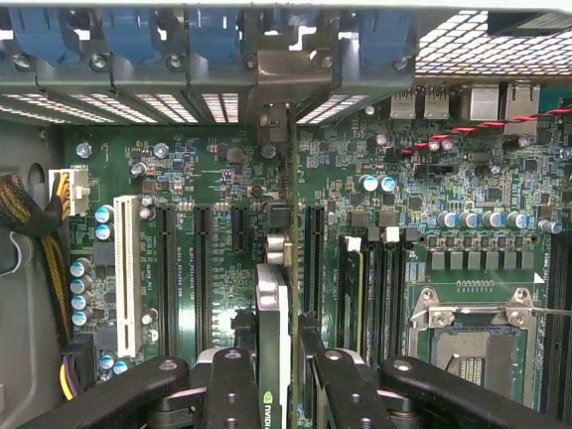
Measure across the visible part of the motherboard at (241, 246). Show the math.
Real size ≈ 27.6 cm
Edge pixels: (69, 238), (549, 262)
Size in the image = √((549 - 69)² + (262 - 238)²) = 481 px
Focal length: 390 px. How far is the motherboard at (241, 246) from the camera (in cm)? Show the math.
Distance from the camera = focal length · real size / size in the image = 390 · 27.6 / 481 = 22.4 cm
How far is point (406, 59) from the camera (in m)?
0.105
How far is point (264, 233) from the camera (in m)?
0.219
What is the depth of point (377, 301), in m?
0.222
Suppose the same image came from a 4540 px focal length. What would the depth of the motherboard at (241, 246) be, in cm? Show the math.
Distance from the camera = focal length · real size / size in the image = 4540 · 27.6 / 481 = 260.5 cm
